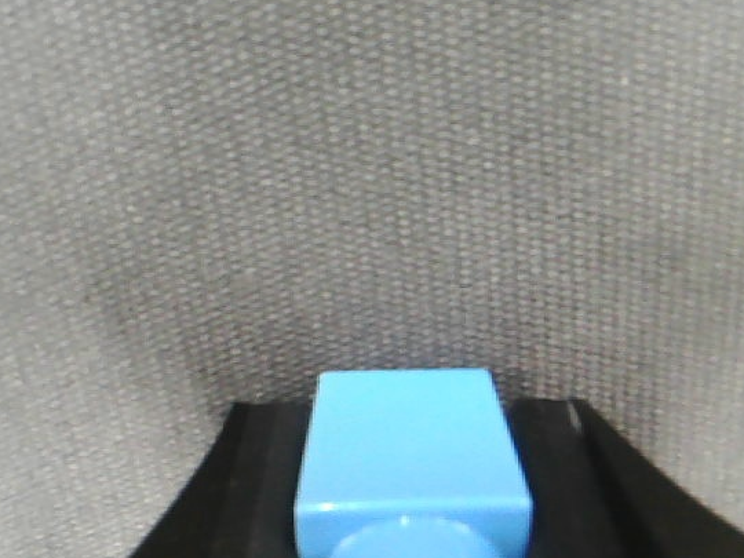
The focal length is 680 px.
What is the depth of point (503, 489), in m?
0.083
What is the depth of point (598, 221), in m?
0.111
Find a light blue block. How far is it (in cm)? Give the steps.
Location: (414, 493)
Opposite edges: (298, 495), (529, 495)
Size in the image = 529 − 298 = 231 px
Actual size ≈ 2.8 cm
Depth = focal length × actual size / size in the image = 680 × 2.8 / 231 = 8.2 cm
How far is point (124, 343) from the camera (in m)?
0.116
